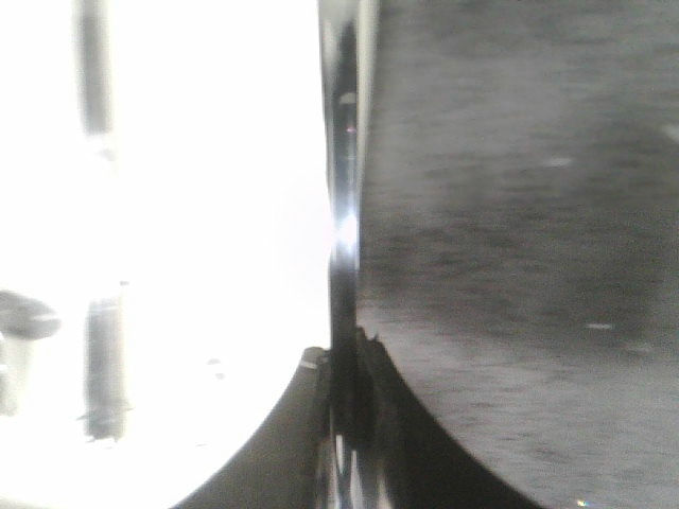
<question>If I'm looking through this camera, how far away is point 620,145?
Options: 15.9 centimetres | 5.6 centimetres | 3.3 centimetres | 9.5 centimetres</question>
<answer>15.9 centimetres</answer>
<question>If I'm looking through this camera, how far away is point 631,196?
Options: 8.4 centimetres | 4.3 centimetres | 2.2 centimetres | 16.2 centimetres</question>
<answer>16.2 centimetres</answer>
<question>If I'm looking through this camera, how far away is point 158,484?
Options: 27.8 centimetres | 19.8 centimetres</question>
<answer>19.8 centimetres</answer>
